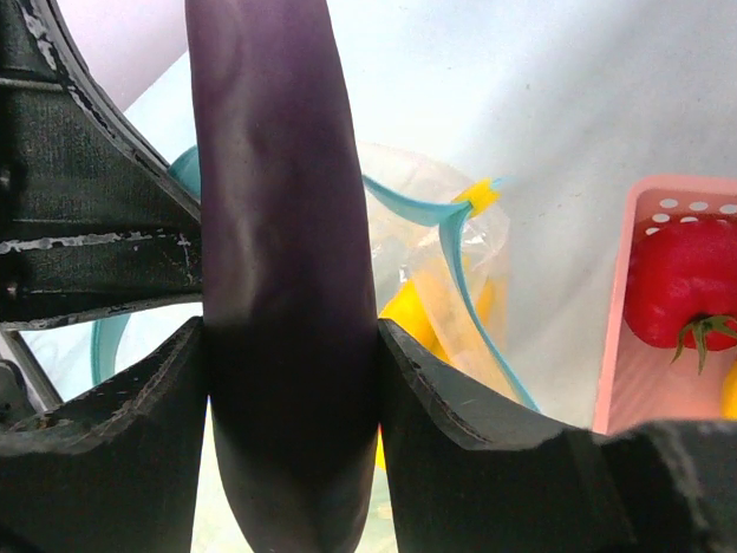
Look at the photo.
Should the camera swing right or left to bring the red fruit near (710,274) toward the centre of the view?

Right.

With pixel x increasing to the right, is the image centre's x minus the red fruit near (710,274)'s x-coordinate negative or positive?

Negative.

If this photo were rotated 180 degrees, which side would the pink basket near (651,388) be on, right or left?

Left.

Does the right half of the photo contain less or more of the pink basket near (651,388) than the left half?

More.

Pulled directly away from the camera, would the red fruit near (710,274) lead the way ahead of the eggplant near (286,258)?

Yes.

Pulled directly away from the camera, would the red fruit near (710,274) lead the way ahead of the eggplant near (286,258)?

Yes.

